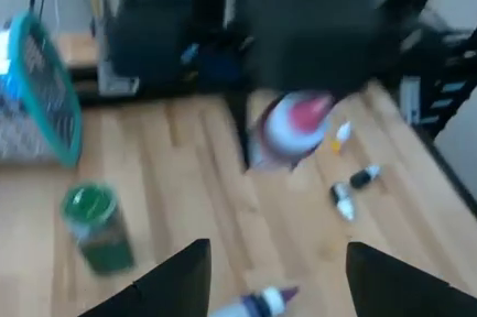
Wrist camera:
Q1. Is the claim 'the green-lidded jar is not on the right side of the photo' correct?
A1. Yes

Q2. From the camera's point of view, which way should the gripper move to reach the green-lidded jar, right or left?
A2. Left

